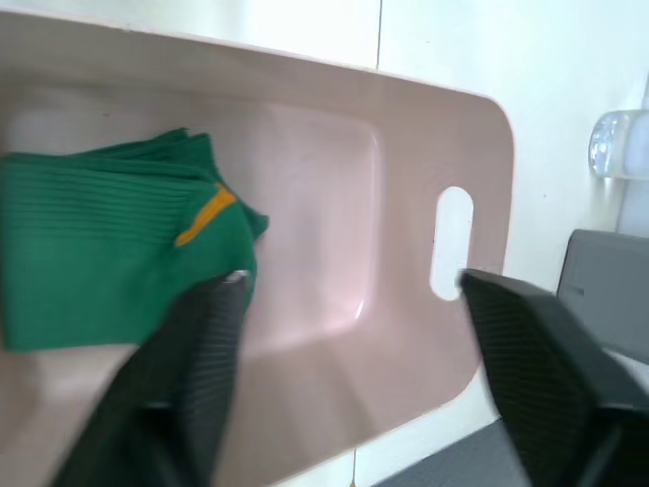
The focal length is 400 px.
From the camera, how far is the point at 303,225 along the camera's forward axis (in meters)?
0.27

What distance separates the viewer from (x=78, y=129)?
0.597 ft

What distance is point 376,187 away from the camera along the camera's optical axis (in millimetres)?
284

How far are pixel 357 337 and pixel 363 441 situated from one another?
3.87 inches

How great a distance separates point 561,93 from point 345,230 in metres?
0.29

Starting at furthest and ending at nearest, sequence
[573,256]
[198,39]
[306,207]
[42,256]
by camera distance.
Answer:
[573,256] > [306,207] > [42,256] > [198,39]

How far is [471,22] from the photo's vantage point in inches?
11.99

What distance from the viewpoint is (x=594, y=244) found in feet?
1.47

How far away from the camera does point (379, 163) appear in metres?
0.28

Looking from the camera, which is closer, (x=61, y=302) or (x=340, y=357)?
(x=61, y=302)

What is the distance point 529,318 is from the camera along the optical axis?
0.07 metres

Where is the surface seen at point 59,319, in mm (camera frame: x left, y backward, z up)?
(119, -179, -35)

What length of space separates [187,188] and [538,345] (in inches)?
6.36

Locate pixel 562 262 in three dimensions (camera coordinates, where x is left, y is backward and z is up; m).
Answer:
(-0.295, -0.479, -0.024)

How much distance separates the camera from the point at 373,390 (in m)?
0.23

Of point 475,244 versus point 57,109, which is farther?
point 475,244

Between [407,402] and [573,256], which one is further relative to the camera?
[573,256]

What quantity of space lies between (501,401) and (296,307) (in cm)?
20.4

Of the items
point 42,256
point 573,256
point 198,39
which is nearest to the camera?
point 198,39

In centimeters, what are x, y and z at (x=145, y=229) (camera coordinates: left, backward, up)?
(8.2, -18.5, 0.6)

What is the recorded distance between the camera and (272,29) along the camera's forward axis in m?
0.22

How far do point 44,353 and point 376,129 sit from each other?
231 mm

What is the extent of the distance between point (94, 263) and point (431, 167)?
190mm
